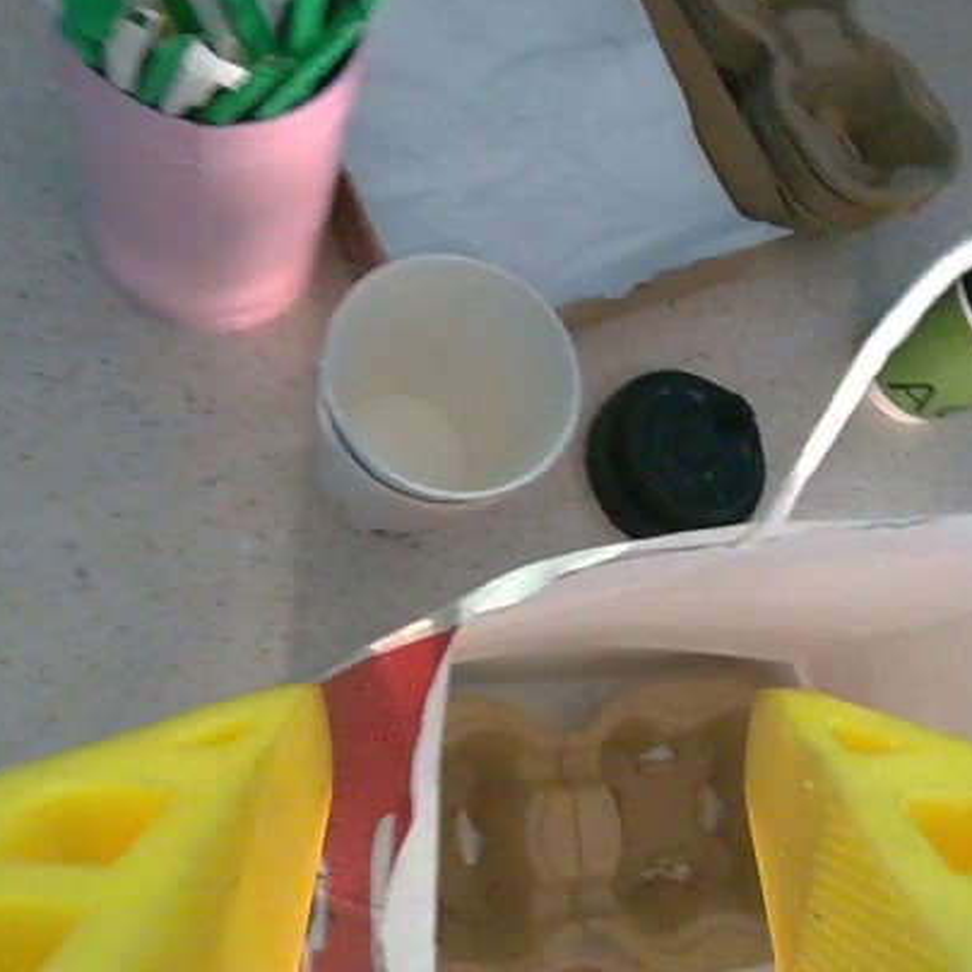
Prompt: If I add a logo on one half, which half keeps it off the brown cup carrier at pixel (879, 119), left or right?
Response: Left.

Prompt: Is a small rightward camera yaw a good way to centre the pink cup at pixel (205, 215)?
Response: No.

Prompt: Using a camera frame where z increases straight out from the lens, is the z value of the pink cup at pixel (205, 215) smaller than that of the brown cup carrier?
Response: Yes.

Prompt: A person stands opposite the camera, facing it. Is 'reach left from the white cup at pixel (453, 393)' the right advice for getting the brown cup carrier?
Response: Yes.

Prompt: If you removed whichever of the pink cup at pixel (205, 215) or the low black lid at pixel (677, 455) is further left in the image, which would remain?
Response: The low black lid.

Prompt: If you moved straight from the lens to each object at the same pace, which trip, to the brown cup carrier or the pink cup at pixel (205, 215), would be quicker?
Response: The pink cup.

